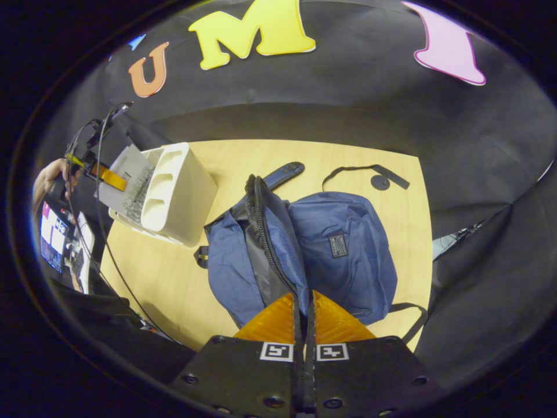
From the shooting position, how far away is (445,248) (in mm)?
808

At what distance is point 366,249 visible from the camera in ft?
1.139

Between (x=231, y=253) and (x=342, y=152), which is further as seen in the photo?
(x=342, y=152)

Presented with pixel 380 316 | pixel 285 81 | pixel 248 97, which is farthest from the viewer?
pixel 248 97

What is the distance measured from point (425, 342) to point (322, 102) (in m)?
0.950

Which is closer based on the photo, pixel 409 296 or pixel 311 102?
pixel 409 296

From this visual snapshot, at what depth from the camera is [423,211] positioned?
0.410 meters

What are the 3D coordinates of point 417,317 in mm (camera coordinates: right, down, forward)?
(308, 273, 279)

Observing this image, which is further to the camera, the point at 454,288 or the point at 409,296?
the point at 454,288

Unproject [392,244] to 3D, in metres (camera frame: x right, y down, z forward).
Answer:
(0.269, 0.090, 0.389)

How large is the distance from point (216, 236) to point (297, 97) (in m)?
0.460

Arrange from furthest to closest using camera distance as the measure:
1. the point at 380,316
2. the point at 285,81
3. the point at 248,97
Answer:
the point at 248,97 → the point at 285,81 → the point at 380,316

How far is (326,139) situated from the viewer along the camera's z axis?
0.581 m

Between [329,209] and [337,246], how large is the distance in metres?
0.094

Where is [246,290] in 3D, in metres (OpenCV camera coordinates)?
(-0.071, 0.191, 0.366)

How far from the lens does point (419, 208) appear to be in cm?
41.7

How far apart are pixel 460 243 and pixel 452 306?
1.412 ft

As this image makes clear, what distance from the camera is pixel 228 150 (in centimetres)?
69.6

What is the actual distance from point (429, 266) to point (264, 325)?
449 millimetres

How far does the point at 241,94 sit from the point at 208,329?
0.743 m

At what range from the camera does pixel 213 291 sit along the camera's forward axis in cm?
38.3

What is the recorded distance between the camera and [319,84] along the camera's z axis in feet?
1.232

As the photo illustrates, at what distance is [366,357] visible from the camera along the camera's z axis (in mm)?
49
